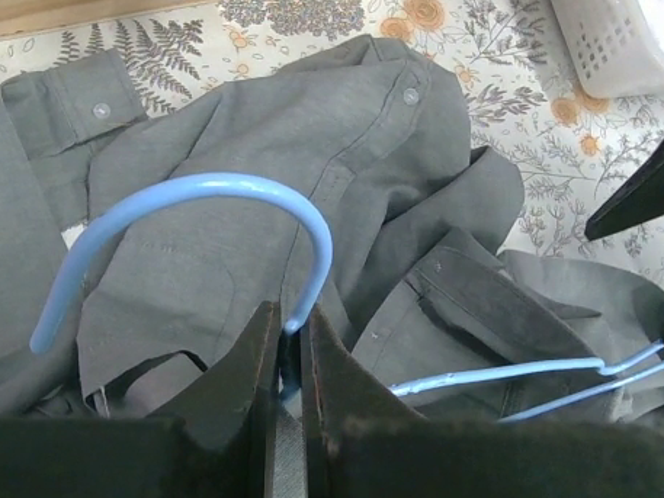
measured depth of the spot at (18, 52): 39 centimetres.
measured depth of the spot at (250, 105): 36 centimetres.
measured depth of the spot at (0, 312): 34 centimetres.
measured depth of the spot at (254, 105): 36 centimetres.
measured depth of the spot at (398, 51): 43 centimetres.
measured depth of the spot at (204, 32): 44 centimetres.
